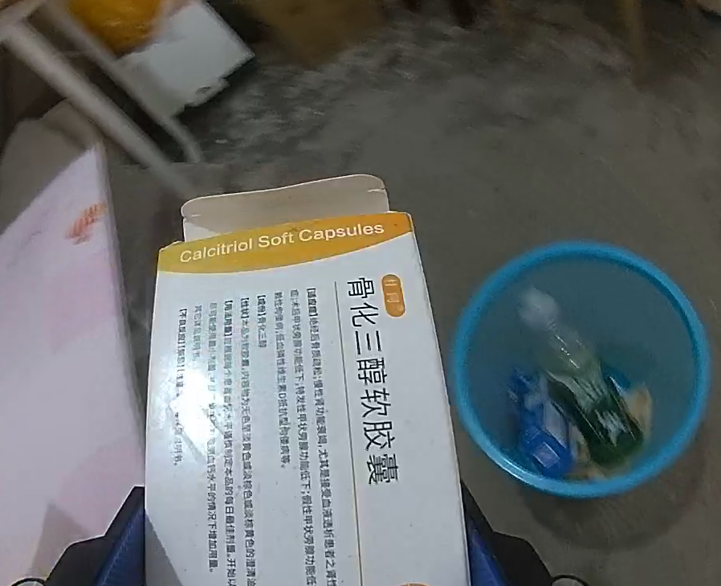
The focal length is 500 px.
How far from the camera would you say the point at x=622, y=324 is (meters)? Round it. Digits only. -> 0.49
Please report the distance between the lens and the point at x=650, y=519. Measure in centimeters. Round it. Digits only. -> 48
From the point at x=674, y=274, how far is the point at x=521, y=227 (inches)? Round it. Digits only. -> 10
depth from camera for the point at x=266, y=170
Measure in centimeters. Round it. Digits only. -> 118
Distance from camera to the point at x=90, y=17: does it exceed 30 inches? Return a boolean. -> true
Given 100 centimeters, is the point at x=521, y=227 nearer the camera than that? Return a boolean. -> true
